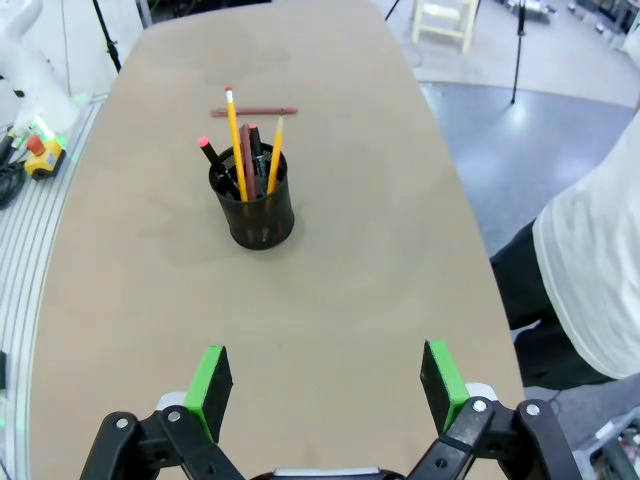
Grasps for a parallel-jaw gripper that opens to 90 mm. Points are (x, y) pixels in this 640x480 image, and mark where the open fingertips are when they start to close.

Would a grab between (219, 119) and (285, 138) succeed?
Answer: Yes

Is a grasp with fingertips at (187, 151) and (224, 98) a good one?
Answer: No

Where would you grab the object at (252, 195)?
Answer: [[205, 176], [288, 154]]

